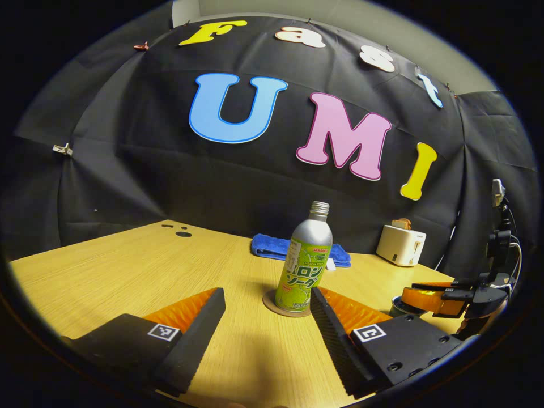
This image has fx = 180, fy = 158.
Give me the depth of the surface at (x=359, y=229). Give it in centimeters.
around 52.7 centimeters

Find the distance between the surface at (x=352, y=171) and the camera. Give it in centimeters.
around 48.8 centimeters

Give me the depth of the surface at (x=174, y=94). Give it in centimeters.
around 43.2 centimeters

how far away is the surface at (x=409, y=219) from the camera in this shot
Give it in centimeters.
around 50.4 centimeters

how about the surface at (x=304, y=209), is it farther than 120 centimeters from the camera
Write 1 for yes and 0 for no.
0

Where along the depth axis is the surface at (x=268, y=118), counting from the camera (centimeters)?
around 45.2 centimeters

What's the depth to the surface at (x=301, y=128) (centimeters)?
around 47.2 centimeters

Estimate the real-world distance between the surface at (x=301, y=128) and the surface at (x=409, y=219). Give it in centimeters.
around 50.1 centimeters

